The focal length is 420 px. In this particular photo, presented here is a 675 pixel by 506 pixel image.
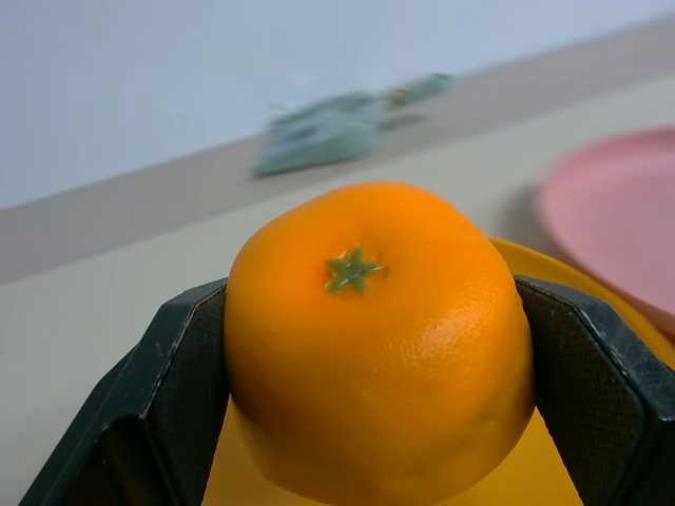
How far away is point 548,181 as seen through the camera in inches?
10.45

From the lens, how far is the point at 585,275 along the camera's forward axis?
20.1 cm

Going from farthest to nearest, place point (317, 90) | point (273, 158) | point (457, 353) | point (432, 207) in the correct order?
point (317, 90) > point (273, 158) > point (432, 207) > point (457, 353)

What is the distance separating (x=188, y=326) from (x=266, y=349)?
1.4 cm

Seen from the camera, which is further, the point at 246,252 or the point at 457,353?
the point at 246,252

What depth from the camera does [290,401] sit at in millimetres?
72

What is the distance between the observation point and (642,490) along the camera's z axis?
0.193 ft

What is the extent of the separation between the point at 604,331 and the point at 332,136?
0.39m

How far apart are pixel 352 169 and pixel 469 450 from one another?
0.33m

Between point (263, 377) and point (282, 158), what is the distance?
364 mm

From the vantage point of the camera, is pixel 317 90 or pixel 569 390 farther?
pixel 317 90

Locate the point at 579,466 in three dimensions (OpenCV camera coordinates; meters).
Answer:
(0.042, 0.036, 0.071)

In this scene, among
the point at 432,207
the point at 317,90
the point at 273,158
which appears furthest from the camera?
the point at 317,90

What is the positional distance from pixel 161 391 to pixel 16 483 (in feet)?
0.54

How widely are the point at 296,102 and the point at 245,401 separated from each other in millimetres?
503

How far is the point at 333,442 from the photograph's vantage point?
0.07 m

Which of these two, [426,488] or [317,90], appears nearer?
[426,488]

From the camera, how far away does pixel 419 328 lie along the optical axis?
0.07 metres

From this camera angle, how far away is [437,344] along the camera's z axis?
69 mm

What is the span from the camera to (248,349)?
7.7 cm

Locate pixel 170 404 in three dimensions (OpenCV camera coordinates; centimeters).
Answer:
(-2.5, 2.3, 6.2)

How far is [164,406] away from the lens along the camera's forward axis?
0.06 m

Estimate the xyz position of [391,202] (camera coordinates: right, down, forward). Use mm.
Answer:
(12, -12, 91)
